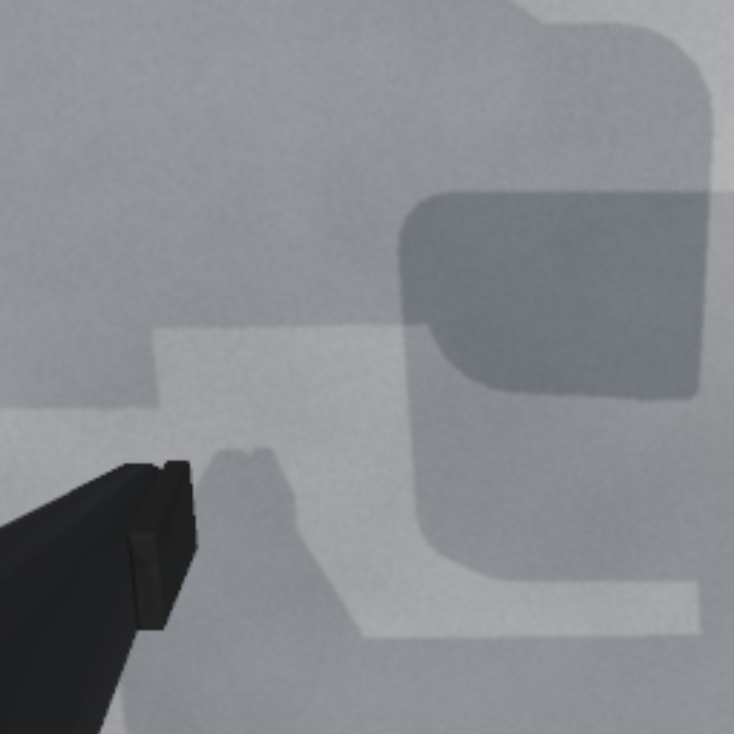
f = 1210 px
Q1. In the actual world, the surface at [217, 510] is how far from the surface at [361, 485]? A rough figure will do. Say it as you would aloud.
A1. eighteen millimetres

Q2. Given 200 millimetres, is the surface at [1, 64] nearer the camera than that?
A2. yes

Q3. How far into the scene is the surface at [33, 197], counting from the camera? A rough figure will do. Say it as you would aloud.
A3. one hundred thirty-five millimetres

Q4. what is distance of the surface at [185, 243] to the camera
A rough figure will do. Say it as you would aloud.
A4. one hundred thirty-six millimetres

